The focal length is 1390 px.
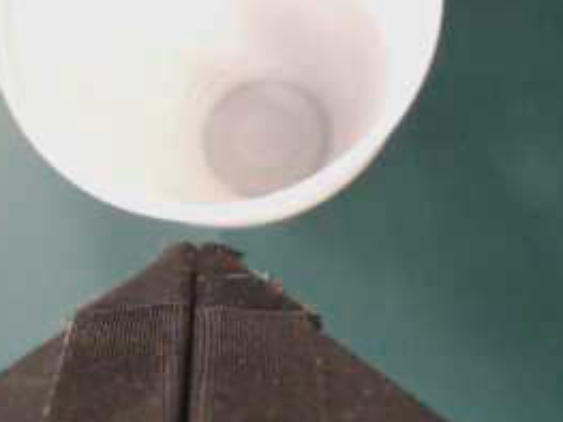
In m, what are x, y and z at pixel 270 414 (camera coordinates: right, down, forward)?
(-0.001, 0.016, 0.108)

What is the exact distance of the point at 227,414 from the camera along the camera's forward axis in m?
0.108

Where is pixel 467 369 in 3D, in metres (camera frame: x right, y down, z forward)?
(0.040, 0.034, 0.295)

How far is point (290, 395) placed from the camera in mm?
111

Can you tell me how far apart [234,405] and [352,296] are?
19.4 cm

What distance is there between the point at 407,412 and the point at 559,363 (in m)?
0.191

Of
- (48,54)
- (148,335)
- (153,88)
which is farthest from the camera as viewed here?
(153,88)

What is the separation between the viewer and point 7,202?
1.042 ft

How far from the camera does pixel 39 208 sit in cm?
31.6

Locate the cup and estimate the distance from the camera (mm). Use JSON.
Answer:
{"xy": [217, 7], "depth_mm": 296}

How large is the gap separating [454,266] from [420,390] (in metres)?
0.028

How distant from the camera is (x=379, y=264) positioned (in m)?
0.304

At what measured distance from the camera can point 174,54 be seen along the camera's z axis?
0.298 meters

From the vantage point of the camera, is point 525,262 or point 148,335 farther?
point 525,262

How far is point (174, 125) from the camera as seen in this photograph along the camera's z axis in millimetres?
302

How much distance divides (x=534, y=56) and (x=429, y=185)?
0.121ft

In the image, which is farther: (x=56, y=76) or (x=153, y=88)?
(x=153, y=88)

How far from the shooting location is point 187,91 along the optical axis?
307 mm
